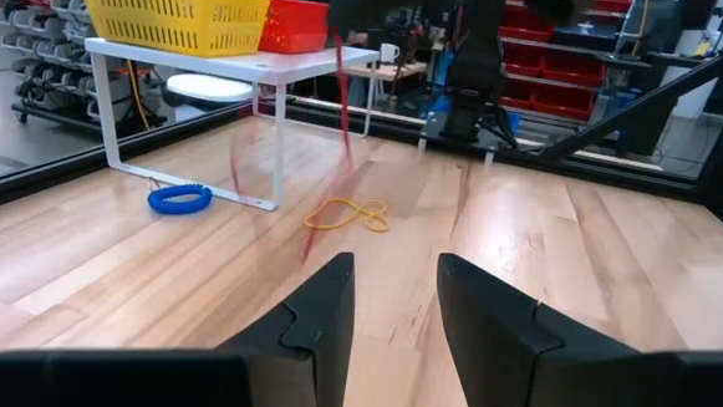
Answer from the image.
pixel (395, 354) depth	0.26 metres.
closer one (pixel (382, 50), the small white stand at (247, 69))	The small white stand at (247, 69).
pixel (144, 102) z-depth	2.68 metres.
measured depth of pixel (499, 305)	0.07 metres.
pixel (107, 238) or pixel (294, 14) nearer camera	Pixel (107, 238).
depth of pixel (395, 212)	0.44 metres.
spatial distance the small white stand at (247, 69) to pixel (107, 238)	0.19 metres.
